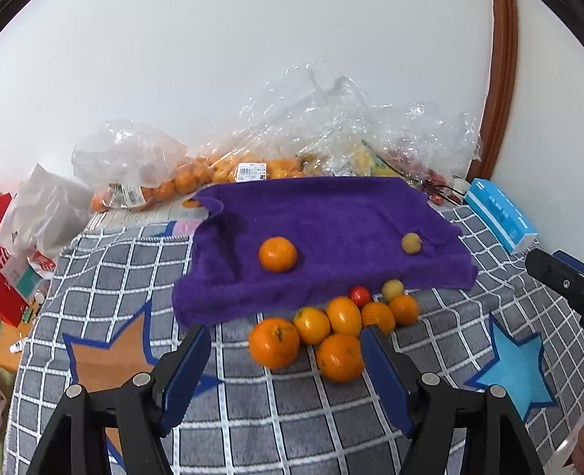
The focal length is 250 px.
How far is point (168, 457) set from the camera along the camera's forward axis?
0.12 meters

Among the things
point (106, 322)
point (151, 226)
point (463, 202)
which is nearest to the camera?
point (106, 322)

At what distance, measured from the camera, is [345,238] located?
338mm

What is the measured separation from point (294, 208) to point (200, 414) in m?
0.30

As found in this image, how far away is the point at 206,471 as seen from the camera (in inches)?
4.63

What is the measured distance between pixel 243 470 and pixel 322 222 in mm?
316

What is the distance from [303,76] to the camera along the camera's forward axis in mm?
354

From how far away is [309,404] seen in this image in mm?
171

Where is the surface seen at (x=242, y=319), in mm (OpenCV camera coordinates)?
(-48, 79, 234)

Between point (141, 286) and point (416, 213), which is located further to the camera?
point (416, 213)

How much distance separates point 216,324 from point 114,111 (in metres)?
0.47

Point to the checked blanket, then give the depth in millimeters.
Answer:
(273, 430), 151 millimeters

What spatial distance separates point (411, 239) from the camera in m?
0.31

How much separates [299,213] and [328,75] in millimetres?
300

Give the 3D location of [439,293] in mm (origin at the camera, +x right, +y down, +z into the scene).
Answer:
(183, 65, 271)

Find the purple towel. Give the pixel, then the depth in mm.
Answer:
(331, 223), 363 mm

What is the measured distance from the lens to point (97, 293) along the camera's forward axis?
238 millimetres

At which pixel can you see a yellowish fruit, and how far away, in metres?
[411,244], 0.309 metres

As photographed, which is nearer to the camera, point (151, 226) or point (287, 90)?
point (151, 226)

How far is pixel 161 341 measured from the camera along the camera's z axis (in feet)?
0.65
